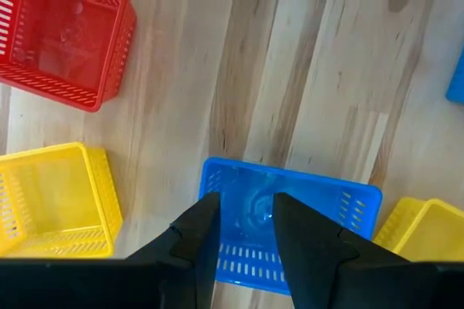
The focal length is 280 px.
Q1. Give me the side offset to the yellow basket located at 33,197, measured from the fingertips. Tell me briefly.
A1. 236 millimetres left, more or less.

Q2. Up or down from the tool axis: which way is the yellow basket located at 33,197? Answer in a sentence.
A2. It's down in the gripper's frame.

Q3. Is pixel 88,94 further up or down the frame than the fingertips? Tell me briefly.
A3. In the frame, pixel 88,94 appears further up.

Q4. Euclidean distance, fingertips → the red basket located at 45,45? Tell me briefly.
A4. roughly 304 millimetres

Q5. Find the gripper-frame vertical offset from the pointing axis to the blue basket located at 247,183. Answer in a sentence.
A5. Shift 75 millimetres down.

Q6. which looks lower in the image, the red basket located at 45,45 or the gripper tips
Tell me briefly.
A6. In the image, the gripper tips appear lower than the red basket located at 45,45.

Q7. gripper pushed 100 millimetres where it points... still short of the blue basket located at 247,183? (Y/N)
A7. Y

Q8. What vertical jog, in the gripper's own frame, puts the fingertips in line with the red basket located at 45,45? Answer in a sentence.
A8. Move the gripper 67 millimetres up.

